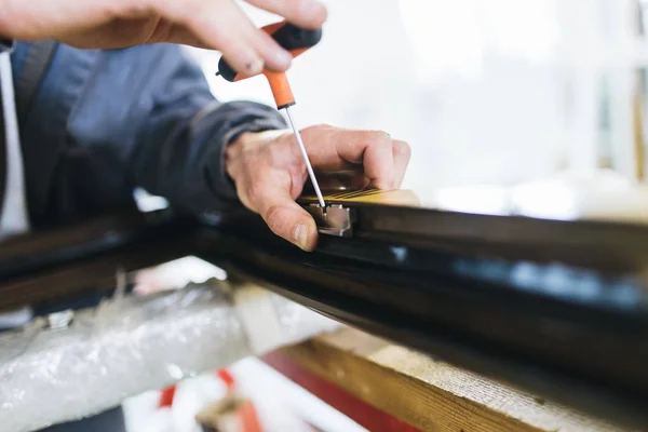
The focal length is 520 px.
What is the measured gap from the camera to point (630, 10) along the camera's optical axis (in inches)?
94.9

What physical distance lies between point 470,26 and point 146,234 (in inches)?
90.0

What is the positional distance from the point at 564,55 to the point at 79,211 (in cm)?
265

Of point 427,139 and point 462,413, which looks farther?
point 427,139

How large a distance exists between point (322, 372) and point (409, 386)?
6.1 inches

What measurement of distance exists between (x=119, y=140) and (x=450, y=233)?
22.9 inches

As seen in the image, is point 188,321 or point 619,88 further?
point 619,88

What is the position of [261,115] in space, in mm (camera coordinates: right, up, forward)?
(-75, 122, 624)

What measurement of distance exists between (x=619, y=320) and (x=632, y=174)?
248 centimetres

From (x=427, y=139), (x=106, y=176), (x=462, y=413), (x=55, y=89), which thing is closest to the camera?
(x=462, y=413)

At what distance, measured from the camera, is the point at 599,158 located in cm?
279

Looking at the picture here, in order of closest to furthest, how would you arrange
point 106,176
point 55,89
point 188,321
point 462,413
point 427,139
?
1. point 462,413
2. point 188,321
3. point 55,89
4. point 106,176
5. point 427,139

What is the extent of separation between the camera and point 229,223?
2.01ft

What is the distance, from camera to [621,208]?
0.25 meters

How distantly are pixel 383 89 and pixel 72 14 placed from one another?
2061mm

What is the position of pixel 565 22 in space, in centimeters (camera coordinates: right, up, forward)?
(124, 99, 265)

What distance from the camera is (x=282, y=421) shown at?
0.76 metres

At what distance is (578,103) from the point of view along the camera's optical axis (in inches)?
109

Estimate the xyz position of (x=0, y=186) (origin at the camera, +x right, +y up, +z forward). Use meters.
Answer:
(-0.44, 0.04, 0.71)

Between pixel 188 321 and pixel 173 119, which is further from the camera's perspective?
pixel 173 119

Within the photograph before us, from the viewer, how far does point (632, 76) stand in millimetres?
2402

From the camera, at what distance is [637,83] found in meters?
2.36

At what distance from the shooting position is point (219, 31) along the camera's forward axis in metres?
0.34
